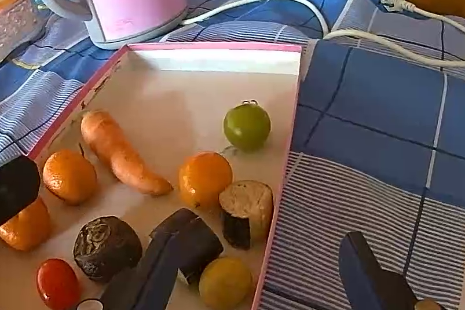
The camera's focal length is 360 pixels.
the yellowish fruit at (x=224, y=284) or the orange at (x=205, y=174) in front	yellowish fruit
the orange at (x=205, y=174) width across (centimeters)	3.2
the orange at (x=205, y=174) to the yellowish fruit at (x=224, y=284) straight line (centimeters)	6.8
